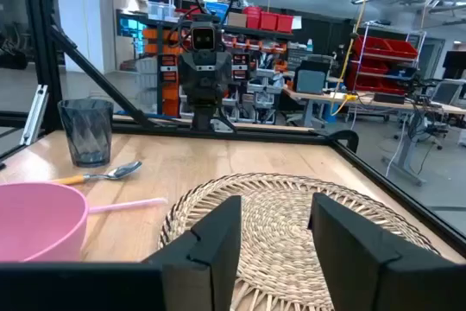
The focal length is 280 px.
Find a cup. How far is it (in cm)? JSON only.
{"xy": [86, 113], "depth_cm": 48.4}
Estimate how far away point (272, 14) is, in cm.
224.9
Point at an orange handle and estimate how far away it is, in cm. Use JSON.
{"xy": [77, 180], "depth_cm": 45.7}
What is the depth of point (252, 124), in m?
0.88
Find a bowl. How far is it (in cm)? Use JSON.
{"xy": [27, 216], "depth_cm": 30.6}
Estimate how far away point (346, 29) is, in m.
4.62
